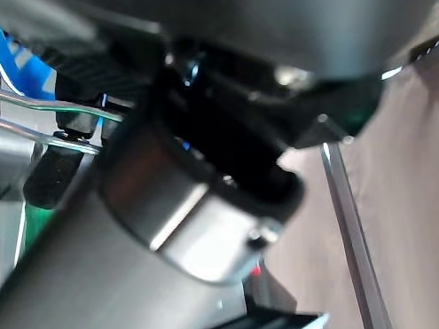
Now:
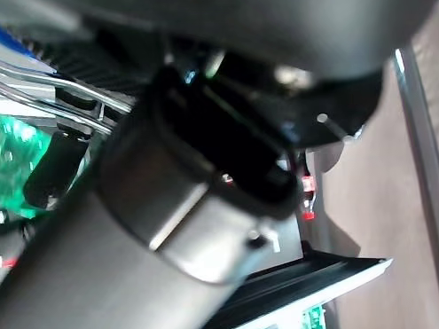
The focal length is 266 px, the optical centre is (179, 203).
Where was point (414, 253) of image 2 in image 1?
[344, 308]
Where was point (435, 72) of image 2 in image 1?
[352, 149]
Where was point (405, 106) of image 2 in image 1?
[329, 175]
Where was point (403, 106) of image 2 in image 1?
[327, 175]
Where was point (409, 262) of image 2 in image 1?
[340, 316]
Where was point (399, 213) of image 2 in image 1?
[329, 269]
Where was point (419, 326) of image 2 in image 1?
out of view
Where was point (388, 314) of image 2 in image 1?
out of view
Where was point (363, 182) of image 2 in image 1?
[297, 238]
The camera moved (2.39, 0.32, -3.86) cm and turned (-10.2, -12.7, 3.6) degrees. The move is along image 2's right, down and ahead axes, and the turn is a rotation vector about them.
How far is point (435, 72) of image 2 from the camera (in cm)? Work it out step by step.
In image 1: (352, 149)
Lens distortion: too large to triangulate
Depth ≈ 78.8 cm
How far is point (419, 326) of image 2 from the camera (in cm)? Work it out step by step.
In image 1: out of view, so can't triangulate
Depth ≈ 91.1 cm
